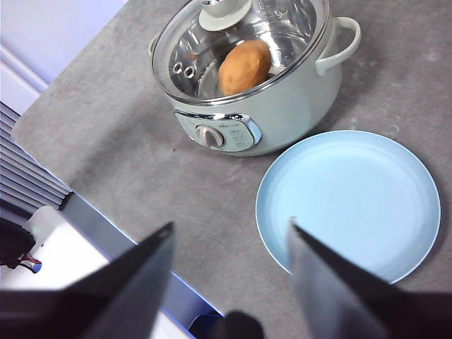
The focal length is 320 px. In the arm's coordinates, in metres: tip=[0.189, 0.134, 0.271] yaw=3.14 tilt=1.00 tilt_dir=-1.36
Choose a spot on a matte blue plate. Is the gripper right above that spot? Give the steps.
Matte blue plate: at (353, 200)
Where the gripper would land: (307, 325)
Error right in the picture ≈ 0.074 m
Error up in the picture ≈ 0.131 m
Picture right, in the arm's axes = (cos(yaw), sin(yaw)) = (cos(3.14), sin(3.14)) = (-1.000, 0.002)
Picture up, in the arm's axes = (-sin(yaw), cos(yaw)) = (-0.002, -1.000)
Move = error right × picture right + error up × picture up = 0.074 × (-1.000, 0.002) + 0.131 × (-0.002, -1.000) = (-0.074, -0.131) m
New position = tip + move = (0.189, 0.134) + (-0.074, -0.131) = (0.115, 0.003) m
Distance to move = √((-0.074)² + (-0.131)²) = 0.150 m
Lined up (within 0.02 m)? 0.150 ≥ 0.02, so no
